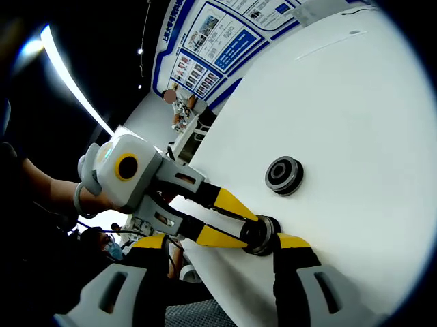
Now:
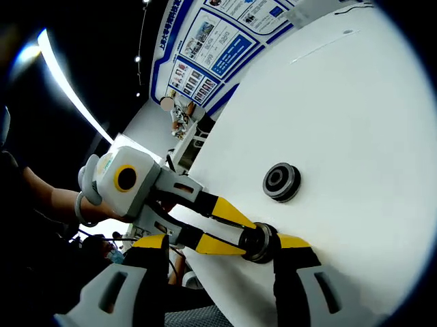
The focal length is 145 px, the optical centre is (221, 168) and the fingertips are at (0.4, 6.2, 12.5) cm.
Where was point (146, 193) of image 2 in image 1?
[147, 183]
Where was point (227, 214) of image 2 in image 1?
[229, 206]
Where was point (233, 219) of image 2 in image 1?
[235, 211]
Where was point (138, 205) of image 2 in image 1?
[139, 195]
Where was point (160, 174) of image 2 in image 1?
[161, 164]
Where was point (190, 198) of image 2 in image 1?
[191, 189]
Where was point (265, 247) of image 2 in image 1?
[267, 241]
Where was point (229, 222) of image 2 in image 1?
[231, 214]
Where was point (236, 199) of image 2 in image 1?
[238, 191]
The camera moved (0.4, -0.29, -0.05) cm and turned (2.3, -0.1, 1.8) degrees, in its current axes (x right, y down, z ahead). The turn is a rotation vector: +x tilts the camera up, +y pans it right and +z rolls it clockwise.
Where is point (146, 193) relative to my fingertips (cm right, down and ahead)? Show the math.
Same point in image 1: (147, 183)
Lens distortion: too large to triangulate
Estimated depth ≈ 14.6 cm
Right of the camera ≈ -8.4 cm
Down from the camera ≈ 2.7 cm
From the fingertips = (right, down, depth) − fingertips = (-8.4, 2.7, 14.6) − (0.4, 6.2, 12.5) = (-8.8, -3.5, 2.1) cm
Would closing now pinch that exact spot? no
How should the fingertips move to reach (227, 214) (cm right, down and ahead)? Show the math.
Same point in image 1: (229, 206)
Lens distortion: small
With the camera's turn undone = (229, 206) rotated by (-2.3, 0.1, -1.8) degrees = (231, 212)
Disparity in x = 231 − 227 = 4 px, too small to triangulate
Estimated depth ≈ 13.7 cm
Right of the camera ≈ 0.6 cm
Down from the camera ≈ 4.5 cm
From the fingertips = (right, down, depth) − fingertips = (0.6, 4.5, 13.7) − (0.4, 6.2, 12.5) = (0.2, -1.7, 1.2) cm
Would closing now pinch that exact spot? maybe
